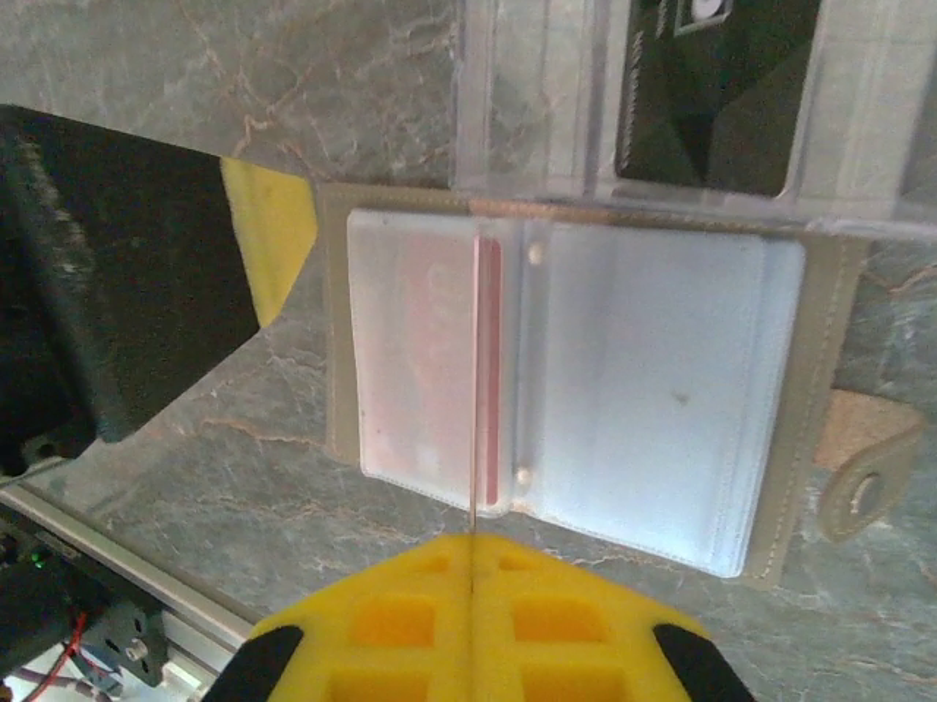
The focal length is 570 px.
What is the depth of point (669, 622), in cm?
6.4
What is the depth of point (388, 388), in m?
0.199
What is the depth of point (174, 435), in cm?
29.1
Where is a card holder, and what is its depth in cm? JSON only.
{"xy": [596, 364], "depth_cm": 16.8}
